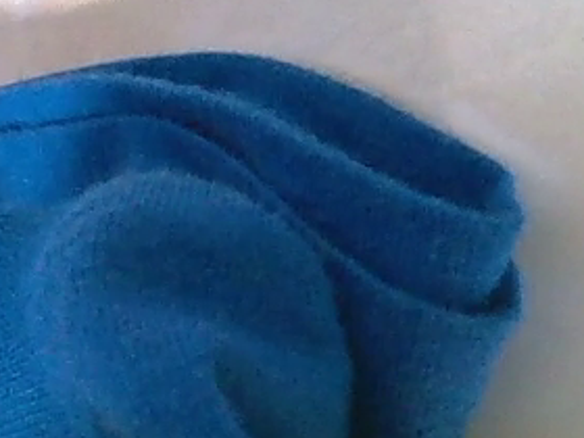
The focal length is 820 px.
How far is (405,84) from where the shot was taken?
7.8 cm

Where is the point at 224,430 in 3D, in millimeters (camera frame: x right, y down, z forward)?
(-5, 16, 61)

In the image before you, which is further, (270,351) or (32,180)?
(32,180)

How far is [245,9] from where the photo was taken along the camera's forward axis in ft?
0.297

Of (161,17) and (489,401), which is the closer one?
(489,401)

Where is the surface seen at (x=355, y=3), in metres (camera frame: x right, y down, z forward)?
(0.006, -0.021, 0.081)

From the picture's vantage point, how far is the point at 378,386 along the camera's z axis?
7.1 centimetres

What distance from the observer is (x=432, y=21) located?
0.076 m

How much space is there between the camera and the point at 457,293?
0.070m

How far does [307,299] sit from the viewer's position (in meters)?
0.070

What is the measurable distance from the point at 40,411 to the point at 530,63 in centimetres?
5.0

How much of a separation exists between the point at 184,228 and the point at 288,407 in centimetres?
1.7

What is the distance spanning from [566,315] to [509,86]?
20 millimetres

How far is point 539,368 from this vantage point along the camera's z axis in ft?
0.235

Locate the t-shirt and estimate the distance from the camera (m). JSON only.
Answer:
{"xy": [157, 276], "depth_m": 0.065}

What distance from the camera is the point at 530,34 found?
70 mm

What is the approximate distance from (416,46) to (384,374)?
30 millimetres

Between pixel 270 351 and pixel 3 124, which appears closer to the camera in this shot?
pixel 270 351
